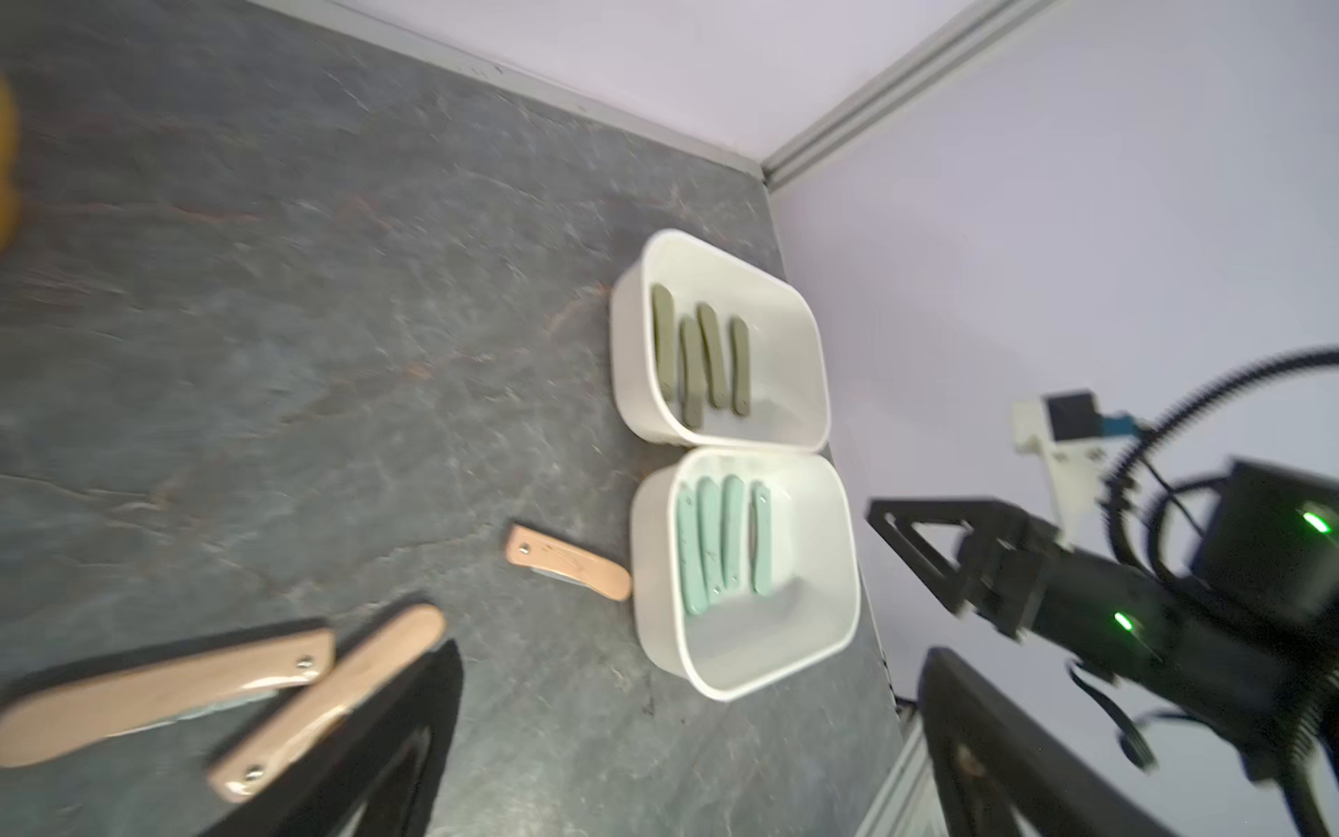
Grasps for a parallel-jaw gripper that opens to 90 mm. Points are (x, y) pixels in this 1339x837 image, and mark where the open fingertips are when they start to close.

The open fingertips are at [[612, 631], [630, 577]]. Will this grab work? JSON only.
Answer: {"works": false, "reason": "slips"}

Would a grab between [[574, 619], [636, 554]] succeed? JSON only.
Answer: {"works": false, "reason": "blocked"}

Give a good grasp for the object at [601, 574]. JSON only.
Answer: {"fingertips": [[560, 596], [579, 534]]}

